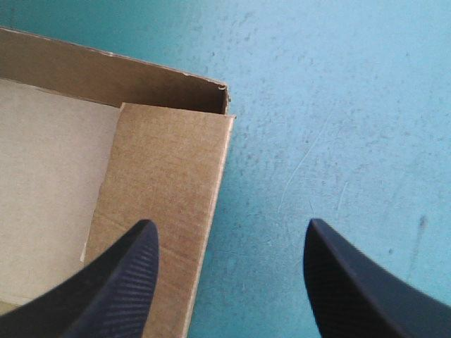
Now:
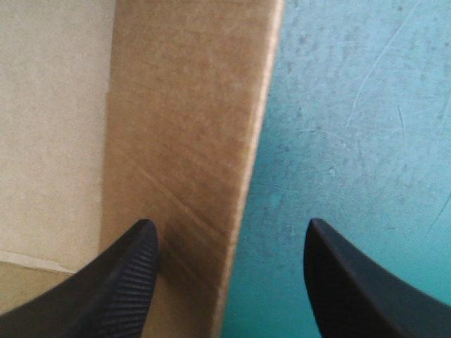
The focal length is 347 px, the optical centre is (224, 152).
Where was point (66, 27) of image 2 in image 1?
[100, 143]
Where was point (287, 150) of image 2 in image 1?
[240, 227]
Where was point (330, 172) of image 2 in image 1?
[268, 243]
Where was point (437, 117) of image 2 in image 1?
[334, 208]
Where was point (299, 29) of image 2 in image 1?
[247, 150]
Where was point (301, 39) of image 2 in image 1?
[249, 156]
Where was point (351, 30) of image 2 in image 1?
[279, 153]
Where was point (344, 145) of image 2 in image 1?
[276, 224]
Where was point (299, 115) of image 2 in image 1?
[248, 203]
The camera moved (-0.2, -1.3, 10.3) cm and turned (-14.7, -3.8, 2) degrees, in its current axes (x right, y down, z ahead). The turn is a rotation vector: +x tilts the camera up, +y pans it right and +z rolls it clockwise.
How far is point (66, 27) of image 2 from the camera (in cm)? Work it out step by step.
In image 1: (100, 143)
Lens distortion: small
With the camera's turn undone = (100, 143) rotated by (14.7, 3.8, -2) degrees = (119, 57)
Parallax in x = 119 - 66 = 53 px
Pixels from centre = 119 - 224 = -105 px
Depth = (focal length * move right - pixels from centre * move ahead) / parallax = (347 * (-0.2) - (-105) * 10.3) / 53 = (-69.4 - (-1081.5)) / 53 = 1012.1 / 53 = 19.1 cm
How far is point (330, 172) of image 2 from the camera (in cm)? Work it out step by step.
In image 1: (268, 243)
Lens distortion: small
With the camera's turn undone = (268, 243) rotated by (14.7, 3.8, -2) degrees = (291, 150)
Parallax in x = 291 - 330 = -39 px
Pixels from centre = 291 - 224 = 67 px
Depth = (focal length * move right - pixels from centre * move ahead) / parallax = (347 * (-0.2) - 67 * 10.3) / (-39) = (-69.4 - 690.1) / (-39) = -759.5 / (-39) = 19.5 cm
